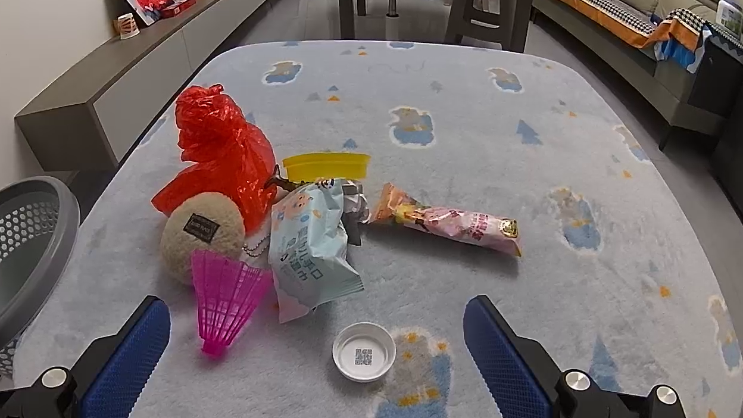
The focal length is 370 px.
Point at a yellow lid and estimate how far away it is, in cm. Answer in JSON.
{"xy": [327, 164], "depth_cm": 29.5}
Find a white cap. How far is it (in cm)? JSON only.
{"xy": [364, 352], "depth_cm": 22.8}
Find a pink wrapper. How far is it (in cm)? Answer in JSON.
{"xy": [446, 221], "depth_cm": 27.9}
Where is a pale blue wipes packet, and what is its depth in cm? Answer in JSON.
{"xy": [311, 258], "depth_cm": 22.6}
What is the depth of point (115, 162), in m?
0.84
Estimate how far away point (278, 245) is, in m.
0.25
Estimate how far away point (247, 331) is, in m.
0.25
